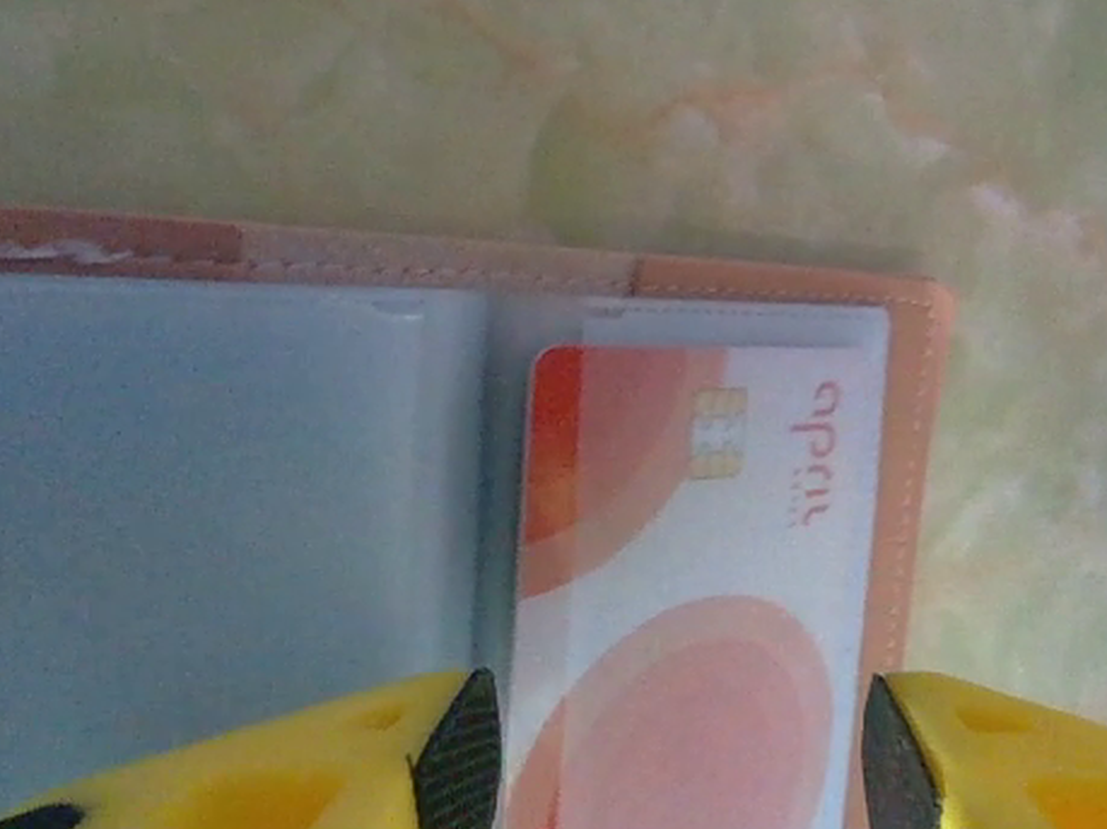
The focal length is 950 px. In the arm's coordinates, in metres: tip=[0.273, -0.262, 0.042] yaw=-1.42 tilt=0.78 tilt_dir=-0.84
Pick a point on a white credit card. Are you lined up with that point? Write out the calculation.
White credit card: at (695, 606)
Spot straight below the gripper: (591, 612)
Gap right in the picture ≈ 0.016 m
Gap up in the picture ≈ -0.002 m
Picture right, in the arm's axes = (cos(yaw), sin(yaw)) = (cos(-1.42), sin(-1.42)) = (0.150, -0.989)
Picture up, in the arm's axes = (-sin(yaw), cos(yaw)) = (0.989, 0.150)
Move = gap right · picture right + gap up · picture up = 0.016 · (0.150, -0.989) + (-0.002) · (0.989, 0.150) = (0.000, -0.016) m
Goal = tip + move = (0.273, -0.262) + (0.000, -0.016) = (0.273, -0.278) m
Length of the move = √(0.000² + (-0.016)²) = 0.016 m
Lined up (within 0.02 m)? 0.016 < 0.02, so yes
